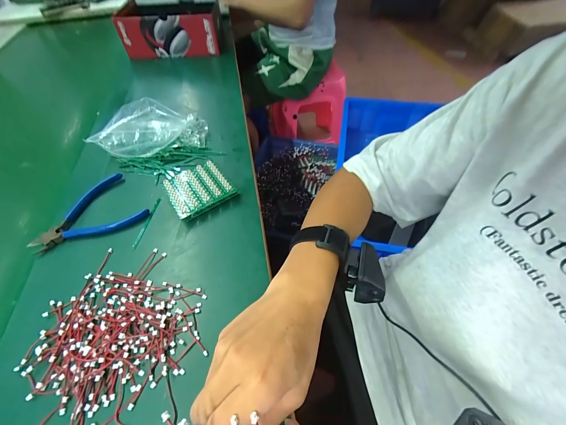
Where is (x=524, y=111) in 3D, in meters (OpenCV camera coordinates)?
(0.200, -0.084, 0.210)

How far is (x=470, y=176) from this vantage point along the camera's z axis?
0.833ft

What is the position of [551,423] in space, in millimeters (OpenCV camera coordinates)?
(221, 173, 208)

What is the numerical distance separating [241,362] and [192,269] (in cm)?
18.1

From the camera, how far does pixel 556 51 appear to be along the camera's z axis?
196 millimetres

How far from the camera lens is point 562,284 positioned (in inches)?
7.71

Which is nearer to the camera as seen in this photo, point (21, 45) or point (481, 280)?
point (481, 280)

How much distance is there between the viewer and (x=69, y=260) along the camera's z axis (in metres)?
0.33

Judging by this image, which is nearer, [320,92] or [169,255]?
[169,255]

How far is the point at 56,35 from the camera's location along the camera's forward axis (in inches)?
41.76

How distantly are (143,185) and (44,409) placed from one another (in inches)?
11.46

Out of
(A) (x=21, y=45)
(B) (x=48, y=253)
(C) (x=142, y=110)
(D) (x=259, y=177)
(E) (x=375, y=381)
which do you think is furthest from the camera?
(A) (x=21, y=45)

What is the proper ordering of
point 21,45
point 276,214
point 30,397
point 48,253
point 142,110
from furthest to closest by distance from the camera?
1. point 21,45
2. point 276,214
3. point 142,110
4. point 48,253
5. point 30,397

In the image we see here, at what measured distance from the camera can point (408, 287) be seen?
0.32m

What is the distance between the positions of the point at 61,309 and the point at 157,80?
2.277 ft

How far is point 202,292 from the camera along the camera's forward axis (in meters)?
0.30

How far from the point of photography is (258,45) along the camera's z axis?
4.029ft

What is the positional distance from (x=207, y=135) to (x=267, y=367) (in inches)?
16.42

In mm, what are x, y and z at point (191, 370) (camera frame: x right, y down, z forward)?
(-92, 159, 255)

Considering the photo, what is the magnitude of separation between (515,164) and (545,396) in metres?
0.19

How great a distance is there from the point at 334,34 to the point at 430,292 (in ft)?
3.77

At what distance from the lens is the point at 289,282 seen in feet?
0.75

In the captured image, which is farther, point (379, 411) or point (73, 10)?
point (73, 10)
